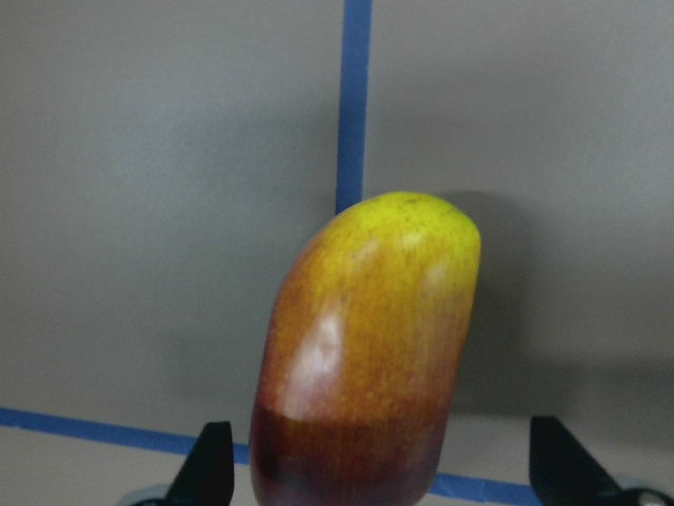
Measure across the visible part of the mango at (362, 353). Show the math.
Actual size ≈ 5.7 cm
Endpoints: (268, 335), (456, 371)
Size in pixels = √((456 − 268)² + (371 − 335)²) = 191 px
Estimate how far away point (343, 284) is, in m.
0.132
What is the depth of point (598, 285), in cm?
16.6
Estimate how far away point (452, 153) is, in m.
0.168
